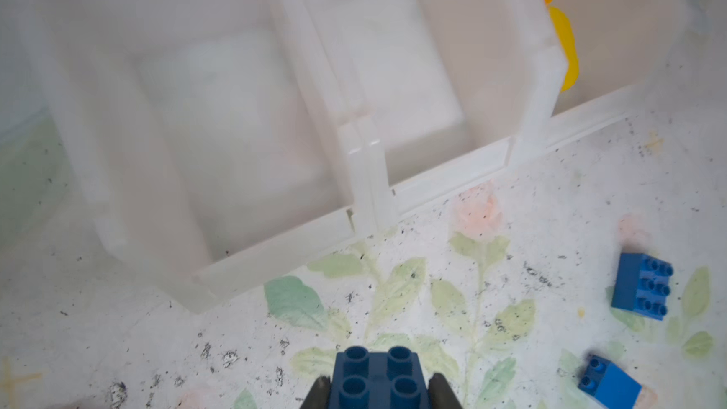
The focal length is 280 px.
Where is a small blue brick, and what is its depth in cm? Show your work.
Position in the image: (606, 382)
Edges: (600, 402), (622, 370)
Span in pixels = √((622 - 600)² + (402 - 370)²) = 39 px
True span ≈ 3.2 cm
Distance from the camera = focal length × true span / span in pixels = 280 × 3.2 / 39 = 23.0 cm
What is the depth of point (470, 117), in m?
0.229
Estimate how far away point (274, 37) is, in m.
0.210
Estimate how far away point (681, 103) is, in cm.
28.4
